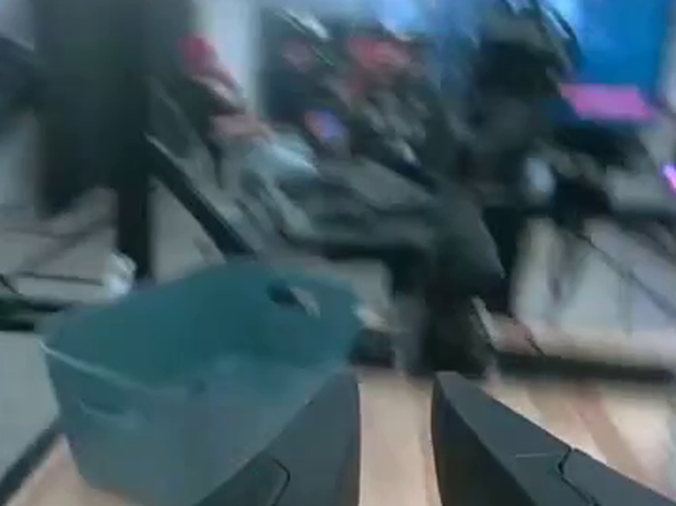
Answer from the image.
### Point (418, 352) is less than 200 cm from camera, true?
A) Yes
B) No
A) Yes

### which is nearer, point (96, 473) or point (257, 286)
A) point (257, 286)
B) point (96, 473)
B) point (96, 473)

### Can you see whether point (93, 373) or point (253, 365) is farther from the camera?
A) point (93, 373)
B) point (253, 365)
B) point (253, 365)

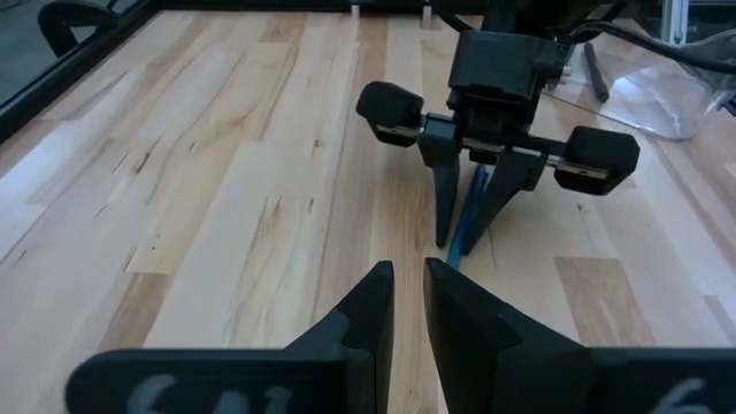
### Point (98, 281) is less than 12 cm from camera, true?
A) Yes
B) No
B) No

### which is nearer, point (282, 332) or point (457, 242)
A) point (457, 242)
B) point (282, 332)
B) point (282, 332)

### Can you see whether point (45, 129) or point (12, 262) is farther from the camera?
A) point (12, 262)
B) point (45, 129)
B) point (45, 129)

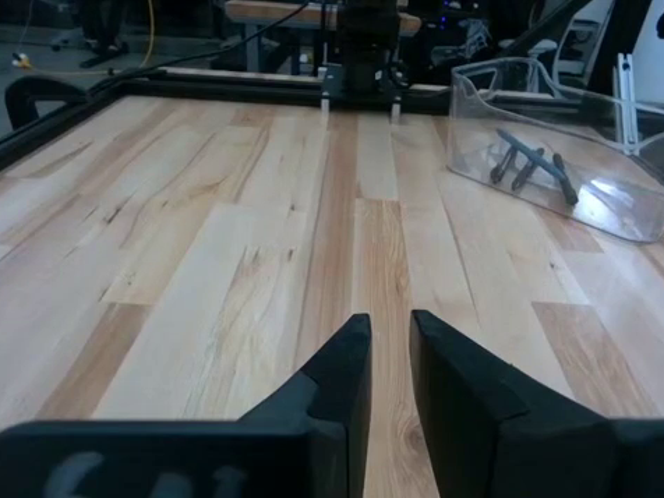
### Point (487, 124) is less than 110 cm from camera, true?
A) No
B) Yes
B) Yes

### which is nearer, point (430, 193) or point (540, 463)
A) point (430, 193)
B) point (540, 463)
B) point (540, 463)

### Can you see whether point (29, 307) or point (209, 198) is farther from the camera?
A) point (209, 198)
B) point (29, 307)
A) point (209, 198)

